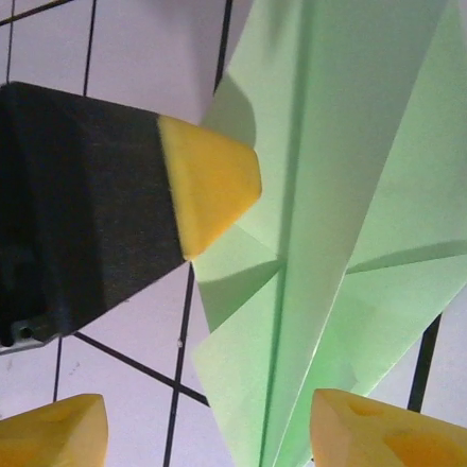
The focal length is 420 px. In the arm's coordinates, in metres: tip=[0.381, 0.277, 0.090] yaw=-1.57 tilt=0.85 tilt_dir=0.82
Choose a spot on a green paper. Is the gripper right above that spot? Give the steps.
Green paper: at (368, 228)
Going straight down, the gripper lands at: (337, 364)
Offset right in the picture ≈ 0.015 m
Offset up in the picture ≈ 0.047 m
Picture right, in the arm's axes = (cos(yaw), sin(yaw)) = (cos(-1.57), sin(-1.57)) = (0.001, -1.000)
Picture up, in the arm's axes = (-sin(yaw), cos(yaw)) = (1.000, 0.001)
Move = offset right × picture right + offset up × picture up = 0.015 × (0.001, -1.000) + 0.047 × (1.000, 0.001) = (0.047, -0.015) m
Goal = tip + move = (0.381, 0.277) + (0.047, -0.015) = (0.428, 0.262) m
Distance to move = √(0.047² + (-0.015)²) = 0.049 m
Lined up (within 0.02 m)? 0.049 ≥ 0.02, so no
